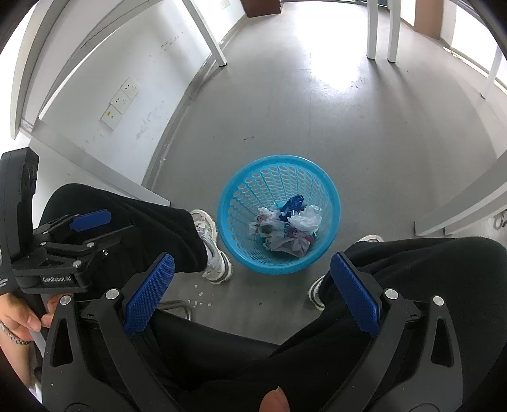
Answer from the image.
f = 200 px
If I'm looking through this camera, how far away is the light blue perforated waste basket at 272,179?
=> approximately 0.525 m
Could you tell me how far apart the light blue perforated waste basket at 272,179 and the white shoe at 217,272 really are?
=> approximately 0.334 m
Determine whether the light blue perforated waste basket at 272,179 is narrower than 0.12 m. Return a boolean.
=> false
